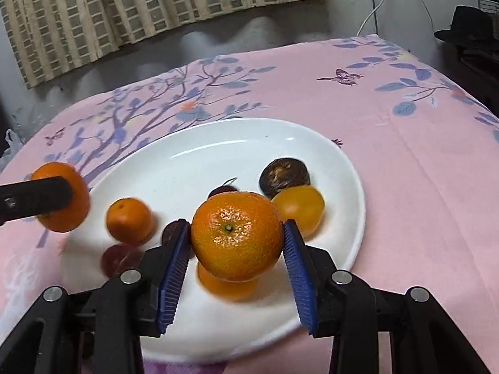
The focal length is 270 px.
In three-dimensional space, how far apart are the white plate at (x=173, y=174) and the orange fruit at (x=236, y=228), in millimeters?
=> 199mm
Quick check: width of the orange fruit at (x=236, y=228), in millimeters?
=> 39mm
